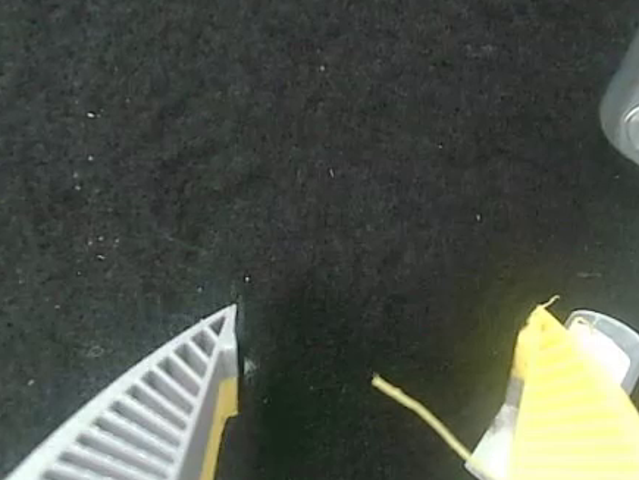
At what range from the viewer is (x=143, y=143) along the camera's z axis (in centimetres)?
14.8

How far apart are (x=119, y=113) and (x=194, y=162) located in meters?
0.020

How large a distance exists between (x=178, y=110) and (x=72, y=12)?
3.3 centimetres

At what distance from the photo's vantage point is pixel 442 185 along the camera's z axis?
152mm

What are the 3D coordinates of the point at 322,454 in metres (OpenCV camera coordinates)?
(0.001, 0.045, 0.141)

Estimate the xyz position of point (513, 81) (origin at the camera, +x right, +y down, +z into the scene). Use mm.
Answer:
(46, -37, 158)

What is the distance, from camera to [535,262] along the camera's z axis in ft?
0.496

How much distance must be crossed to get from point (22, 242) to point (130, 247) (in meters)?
0.022

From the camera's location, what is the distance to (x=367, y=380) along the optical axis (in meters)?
0.144

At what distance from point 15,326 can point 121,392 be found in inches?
2.05

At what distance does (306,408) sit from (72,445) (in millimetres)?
62

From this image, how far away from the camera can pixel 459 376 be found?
146mm

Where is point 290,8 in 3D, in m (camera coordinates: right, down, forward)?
(-0.007, -0.054, 0.156)

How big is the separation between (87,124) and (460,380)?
0.099 meters

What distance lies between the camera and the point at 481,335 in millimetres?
148

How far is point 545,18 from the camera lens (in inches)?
6.33

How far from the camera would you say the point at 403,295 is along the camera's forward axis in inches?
5.81

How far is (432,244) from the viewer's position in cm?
15.0
